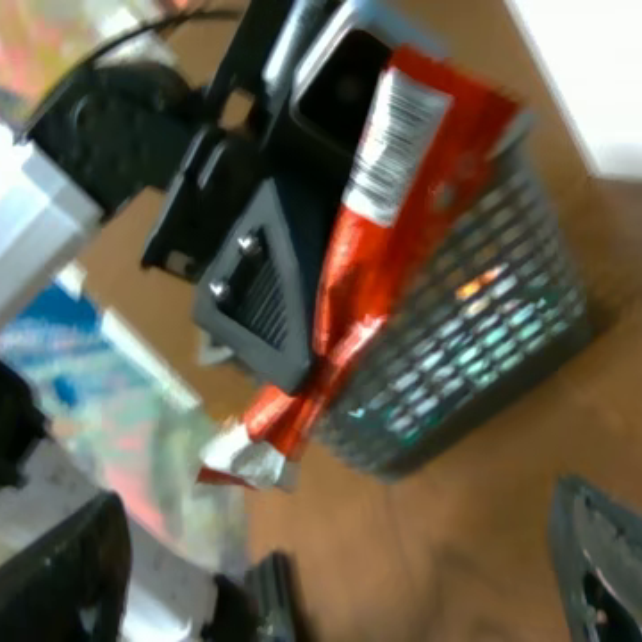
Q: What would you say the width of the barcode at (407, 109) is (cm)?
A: Around 1.4 centimeters across.
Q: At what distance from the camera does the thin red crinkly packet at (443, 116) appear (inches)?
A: I'd say 5.0 inches.
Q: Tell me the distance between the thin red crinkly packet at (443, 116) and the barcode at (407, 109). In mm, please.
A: Around 8 millimeters.
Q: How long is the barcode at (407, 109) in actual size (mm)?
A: It measures roughly 32 millimeters.
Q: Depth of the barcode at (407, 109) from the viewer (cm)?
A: It's about 12.7 centimeters away.
